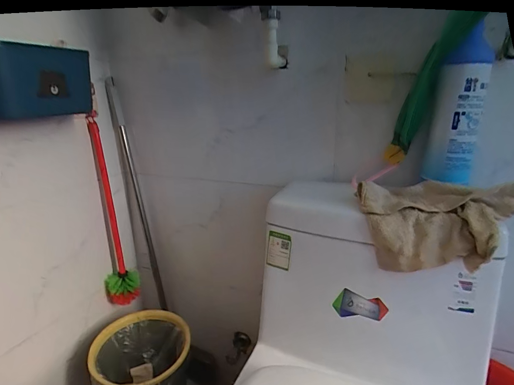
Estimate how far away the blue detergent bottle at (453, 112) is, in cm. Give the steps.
Endpoints: (480, 21), (447, 182)
Actual size ≈ 26.3 cm
Size in pixels = √((480 - 447)² + (182 - 21)²) = 164 px
Focal length ≈ 330 px
Depth = focal length · actual size / size in pixels = 330 · 26.3 / 164 = 52.9 cm
